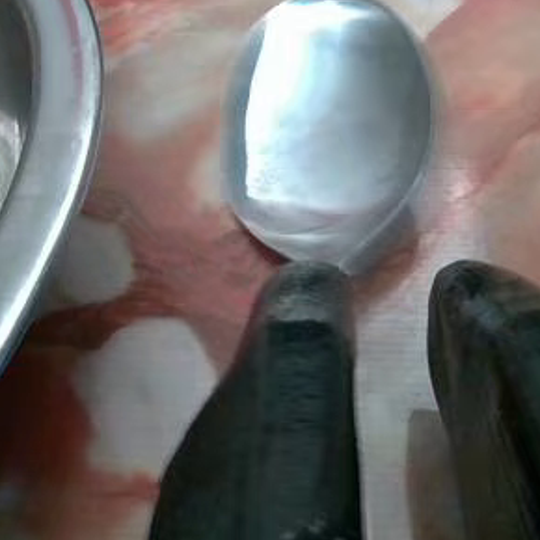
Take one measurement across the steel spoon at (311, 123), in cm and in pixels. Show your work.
True size ≈ 4.3 cm
Edges: (225, 107), (430, 146)
Size in pixels = √((430 - 225)² + (146 - 107)²) = 209 px
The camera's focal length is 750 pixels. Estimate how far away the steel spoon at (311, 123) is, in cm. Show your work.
Depth = focal length × true size / size in pixels = 750 × 4.3 / 209 = 15.4 cm
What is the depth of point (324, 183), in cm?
14.0
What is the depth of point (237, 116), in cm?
15.5
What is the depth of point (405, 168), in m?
0.142
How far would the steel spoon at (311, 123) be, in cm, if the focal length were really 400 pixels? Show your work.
Depth = focal length × true size / size in pixels = 400 × 4.3 / 209 = 8.2 cm
